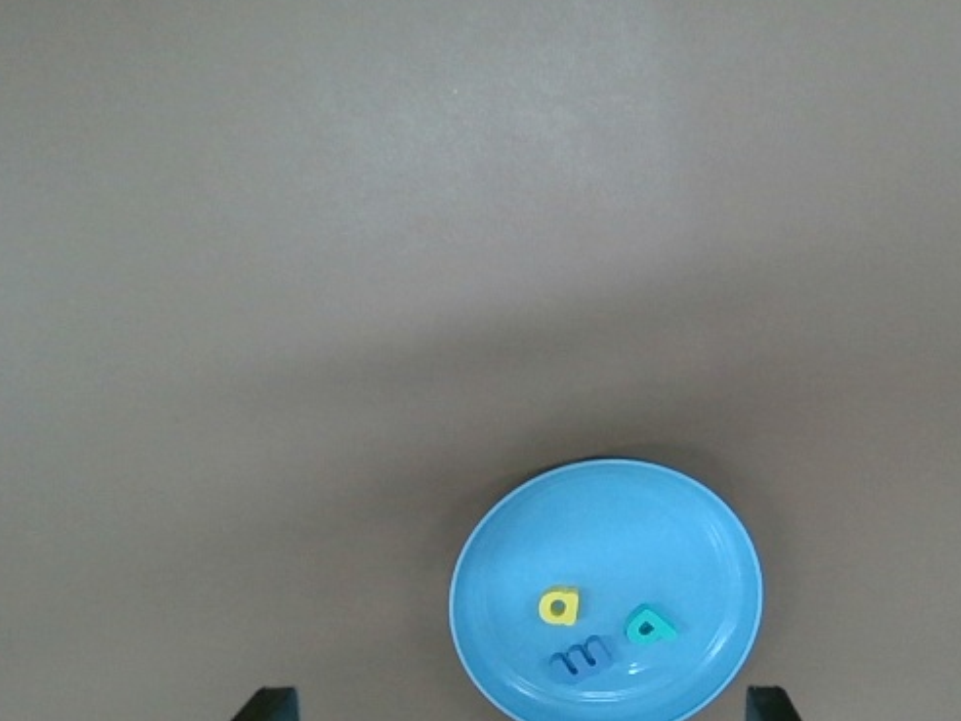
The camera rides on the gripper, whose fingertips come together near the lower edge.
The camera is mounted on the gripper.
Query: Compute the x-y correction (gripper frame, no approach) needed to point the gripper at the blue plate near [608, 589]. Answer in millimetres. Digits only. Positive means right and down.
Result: 33, 79
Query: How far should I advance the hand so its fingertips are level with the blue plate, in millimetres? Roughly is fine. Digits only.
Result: 324
